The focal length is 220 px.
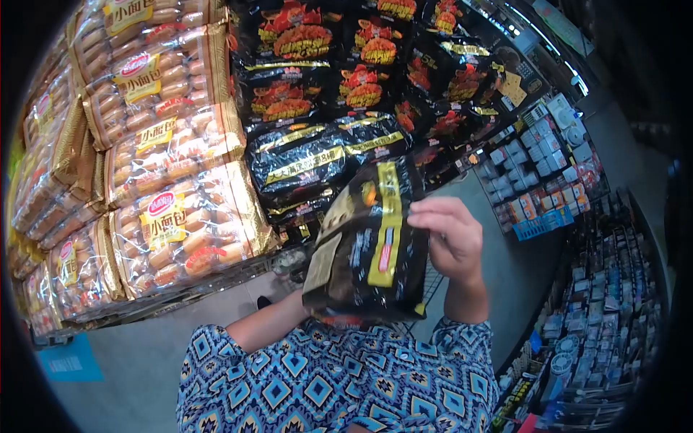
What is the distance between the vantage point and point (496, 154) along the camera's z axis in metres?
2.078

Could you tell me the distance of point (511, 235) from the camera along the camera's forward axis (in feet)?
7.160

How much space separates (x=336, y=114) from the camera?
0.518m

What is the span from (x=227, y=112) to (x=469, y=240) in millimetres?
480

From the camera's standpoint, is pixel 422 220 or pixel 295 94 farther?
pixel 295 94

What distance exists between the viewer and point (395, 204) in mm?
275

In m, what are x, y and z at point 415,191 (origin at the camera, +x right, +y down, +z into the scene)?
(0.090, -0.031, 0.269)

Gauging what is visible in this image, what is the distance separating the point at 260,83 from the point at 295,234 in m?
0.438

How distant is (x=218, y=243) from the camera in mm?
370

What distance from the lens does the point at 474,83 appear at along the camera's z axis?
435 millimetres

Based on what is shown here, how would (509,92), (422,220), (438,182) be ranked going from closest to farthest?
(422,220) < (509,92) < (438,182)

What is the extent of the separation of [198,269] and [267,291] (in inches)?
43.45

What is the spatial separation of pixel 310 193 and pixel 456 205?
40.2 centimetres

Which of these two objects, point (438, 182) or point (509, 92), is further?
point (438, 182)

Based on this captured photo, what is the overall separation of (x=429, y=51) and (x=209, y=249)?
636mm

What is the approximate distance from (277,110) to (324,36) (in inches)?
7.51

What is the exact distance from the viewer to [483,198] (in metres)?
2.368

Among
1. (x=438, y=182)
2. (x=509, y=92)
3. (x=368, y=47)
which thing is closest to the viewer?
(x=368, y=47)

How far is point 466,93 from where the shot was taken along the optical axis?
47.7 centimetres

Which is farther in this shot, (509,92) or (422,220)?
(509,92)

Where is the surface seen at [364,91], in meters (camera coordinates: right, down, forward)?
(0.053, -0.323, 0.510)

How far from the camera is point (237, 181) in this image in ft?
1.280

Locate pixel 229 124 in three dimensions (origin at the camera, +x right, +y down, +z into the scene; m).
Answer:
(-0.229, -0.183, 0.375)
